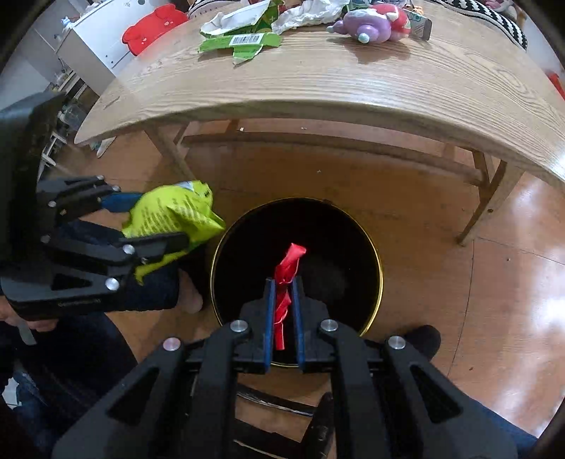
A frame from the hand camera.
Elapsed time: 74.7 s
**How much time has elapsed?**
74.7 seconds

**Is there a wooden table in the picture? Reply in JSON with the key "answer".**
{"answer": "yes"}

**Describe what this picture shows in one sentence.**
A black gripper holds a crumpled yellow-green wrapper beside a round black bin on a wooden floor, with a cluttered wooden table behind it.

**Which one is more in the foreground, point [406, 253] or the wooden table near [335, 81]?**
wooden table near [335, 81]

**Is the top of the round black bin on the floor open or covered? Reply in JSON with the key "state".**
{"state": "open"}

